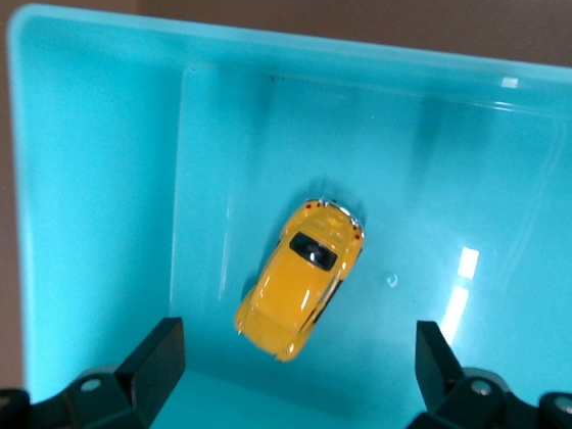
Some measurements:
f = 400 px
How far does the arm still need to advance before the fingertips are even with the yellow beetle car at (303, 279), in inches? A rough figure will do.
2
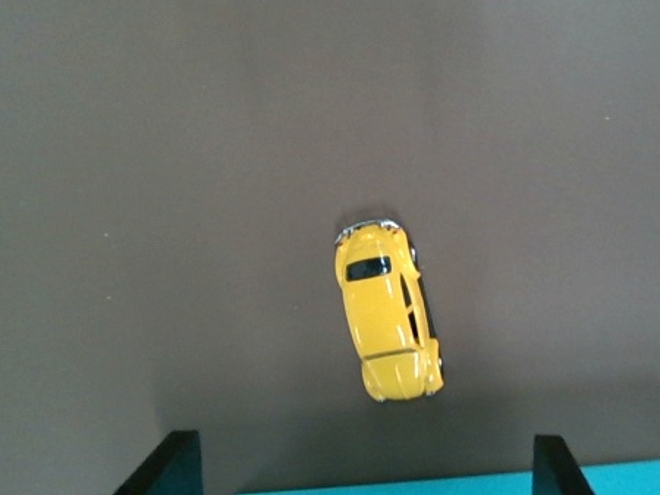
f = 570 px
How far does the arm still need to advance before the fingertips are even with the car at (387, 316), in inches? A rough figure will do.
6
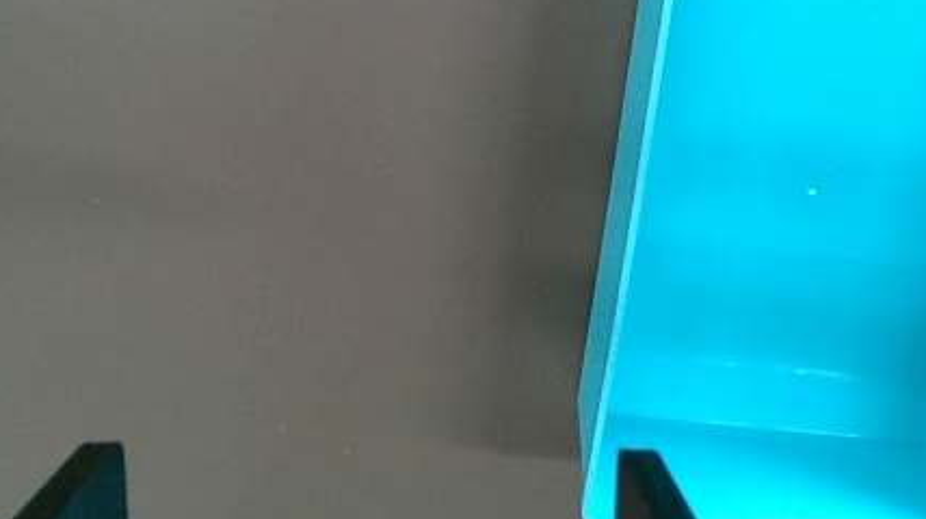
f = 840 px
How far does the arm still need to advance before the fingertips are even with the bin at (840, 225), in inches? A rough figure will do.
12
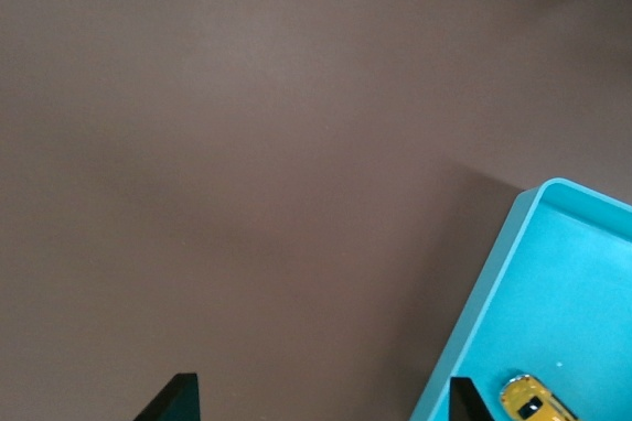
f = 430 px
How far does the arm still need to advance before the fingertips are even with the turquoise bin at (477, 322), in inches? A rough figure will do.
7
